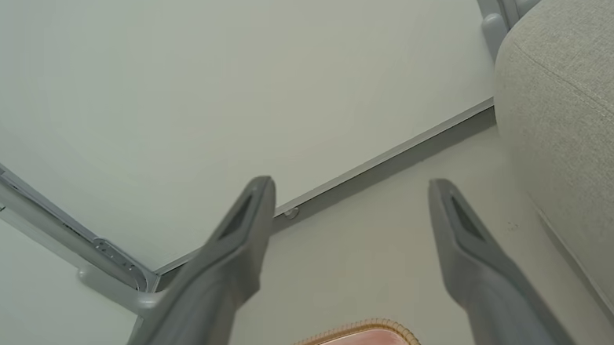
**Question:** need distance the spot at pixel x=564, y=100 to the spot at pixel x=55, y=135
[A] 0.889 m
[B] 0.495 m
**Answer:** [A]

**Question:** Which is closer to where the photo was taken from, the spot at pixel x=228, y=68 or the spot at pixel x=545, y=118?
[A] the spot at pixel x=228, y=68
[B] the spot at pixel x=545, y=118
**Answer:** [B]

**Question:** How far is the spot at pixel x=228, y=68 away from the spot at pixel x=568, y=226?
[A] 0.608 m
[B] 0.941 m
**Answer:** [A]

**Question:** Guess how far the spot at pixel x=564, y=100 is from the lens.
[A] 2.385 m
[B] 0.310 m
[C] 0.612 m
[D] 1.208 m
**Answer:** [B]

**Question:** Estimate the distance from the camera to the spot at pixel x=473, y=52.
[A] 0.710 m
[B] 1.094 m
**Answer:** [A]

